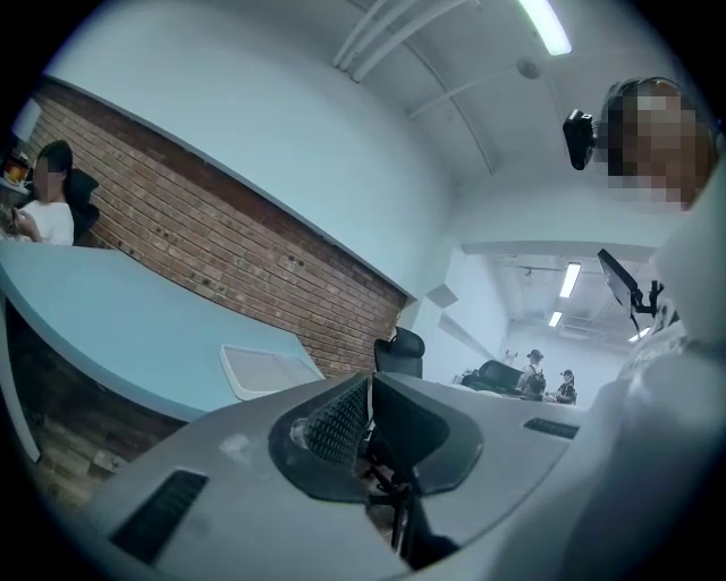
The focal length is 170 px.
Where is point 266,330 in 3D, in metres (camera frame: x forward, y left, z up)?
(0.849, 0.544, -0.221)

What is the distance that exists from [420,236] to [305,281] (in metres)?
1.094

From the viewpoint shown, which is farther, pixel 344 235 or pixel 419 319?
pixel 419 319

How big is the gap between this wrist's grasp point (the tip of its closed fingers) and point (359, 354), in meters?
1.408

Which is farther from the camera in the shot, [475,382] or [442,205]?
[442,205]

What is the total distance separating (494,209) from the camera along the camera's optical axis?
55.58 inches

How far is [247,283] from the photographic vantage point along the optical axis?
88.6cm

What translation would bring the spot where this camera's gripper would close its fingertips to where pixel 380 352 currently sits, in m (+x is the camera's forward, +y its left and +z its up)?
(0.828, -0.076, -0.298)

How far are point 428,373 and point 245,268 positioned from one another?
2445mm

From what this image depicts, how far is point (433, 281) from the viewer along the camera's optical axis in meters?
1.526

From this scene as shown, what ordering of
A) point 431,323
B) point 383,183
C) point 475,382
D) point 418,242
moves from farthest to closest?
point 431,323 > point 418,242 > point 383,183 > point 475,382

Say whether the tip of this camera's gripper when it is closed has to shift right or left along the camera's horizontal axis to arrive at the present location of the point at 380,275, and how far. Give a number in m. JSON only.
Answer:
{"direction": "right", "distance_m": 0.109}

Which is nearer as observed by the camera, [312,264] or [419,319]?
[312,264]

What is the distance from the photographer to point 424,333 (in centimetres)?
161.9

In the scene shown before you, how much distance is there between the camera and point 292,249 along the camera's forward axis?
40.03 inches

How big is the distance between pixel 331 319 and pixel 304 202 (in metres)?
0.805

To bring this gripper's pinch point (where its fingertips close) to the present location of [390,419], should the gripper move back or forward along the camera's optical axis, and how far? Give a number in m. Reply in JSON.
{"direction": "back", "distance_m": 0.026}

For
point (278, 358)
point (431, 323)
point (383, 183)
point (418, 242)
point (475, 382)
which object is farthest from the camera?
point (431, 323)

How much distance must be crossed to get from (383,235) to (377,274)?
1.095 ft

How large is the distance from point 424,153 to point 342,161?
1.068 m

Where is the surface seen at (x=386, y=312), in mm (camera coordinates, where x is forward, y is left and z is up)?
(1555, -188, -204)

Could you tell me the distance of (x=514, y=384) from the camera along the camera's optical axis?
90.1 centimetres

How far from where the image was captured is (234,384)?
0.304 metres

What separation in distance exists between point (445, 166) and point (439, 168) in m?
0.169

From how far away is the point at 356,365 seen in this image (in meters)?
1.426

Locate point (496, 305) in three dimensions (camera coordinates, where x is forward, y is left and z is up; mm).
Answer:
(3409, -3020, -358)

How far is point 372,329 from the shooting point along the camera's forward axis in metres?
1.480
